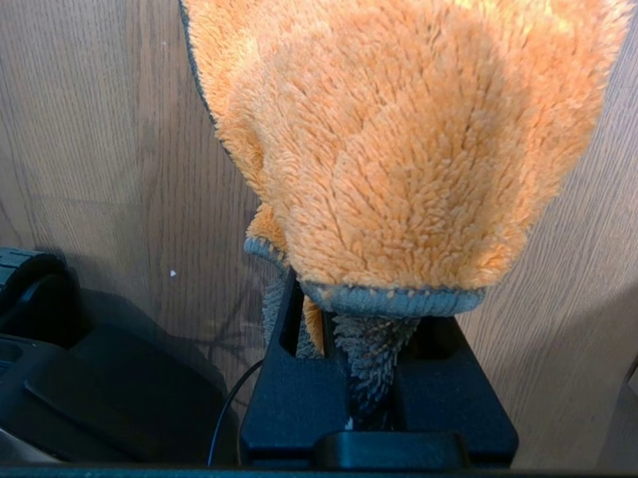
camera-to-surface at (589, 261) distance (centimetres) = 45.0
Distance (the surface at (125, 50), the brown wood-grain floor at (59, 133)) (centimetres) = 11.5
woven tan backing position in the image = not in view
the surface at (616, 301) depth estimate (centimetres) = 47.0
